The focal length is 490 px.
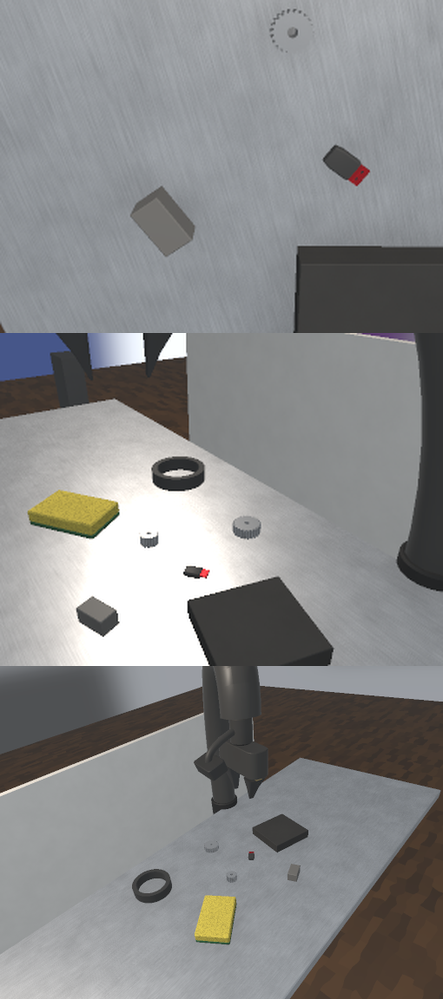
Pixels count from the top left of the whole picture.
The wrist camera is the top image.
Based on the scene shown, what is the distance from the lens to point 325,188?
0.341 meters

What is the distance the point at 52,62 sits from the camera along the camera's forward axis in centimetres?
32.0

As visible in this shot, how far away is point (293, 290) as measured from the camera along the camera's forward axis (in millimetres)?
372

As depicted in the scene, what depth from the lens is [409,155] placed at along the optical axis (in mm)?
330

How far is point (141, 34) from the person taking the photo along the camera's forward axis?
311 millimetres

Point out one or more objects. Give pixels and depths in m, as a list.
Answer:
- plug (346,165): 0.326 m
- block (163,221): 0.332 m
- box (371,317): 0.347 m
- gear (299,36): 0.290 m

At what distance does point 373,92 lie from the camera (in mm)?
316
